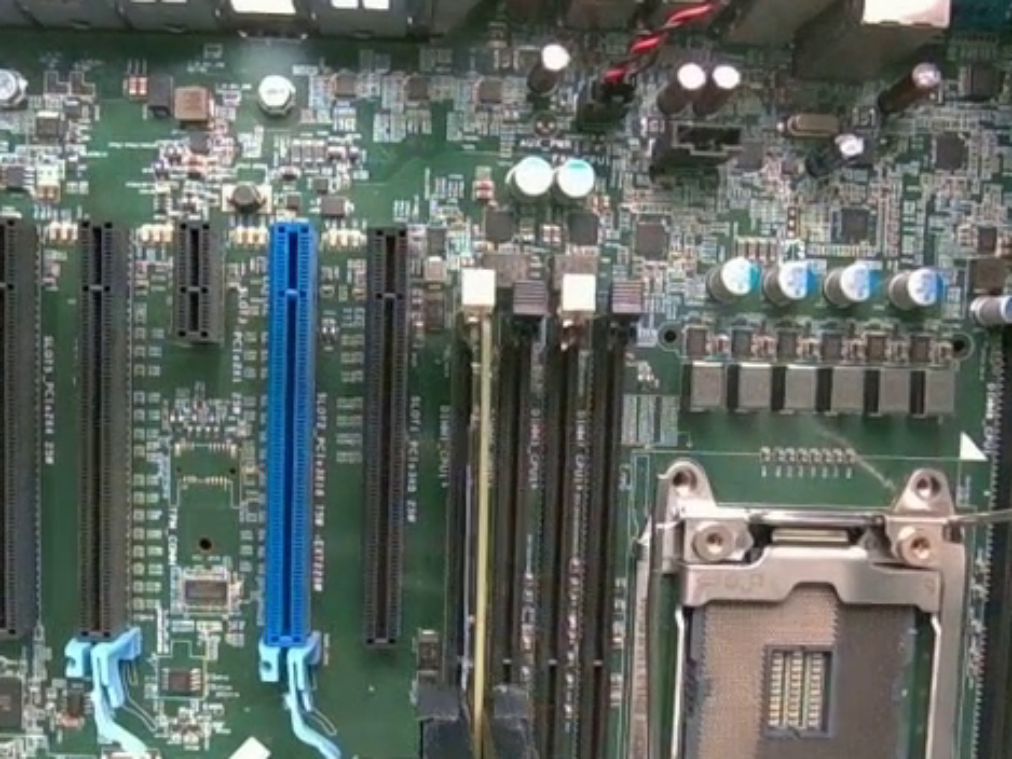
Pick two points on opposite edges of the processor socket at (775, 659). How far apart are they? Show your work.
True size ≈ 6.7 cm
Edge pixels: (676, 658), (961, 663)
Size in pixels = sqrt((961 - 676)^2 + (663 - 658)^2) = 285 px
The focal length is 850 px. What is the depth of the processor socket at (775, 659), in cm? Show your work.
Distance = focal length * true size / size in pixels = 850 * 6.7 / 285 = 20.0 cm
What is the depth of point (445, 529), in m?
0.19
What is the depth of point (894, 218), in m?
0.19
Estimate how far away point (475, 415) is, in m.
0.18
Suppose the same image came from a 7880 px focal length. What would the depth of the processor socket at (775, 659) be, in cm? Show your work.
Distance = focal length * true size / size in pixels = 7880 * 6.7 / 285 = 185.2 cm
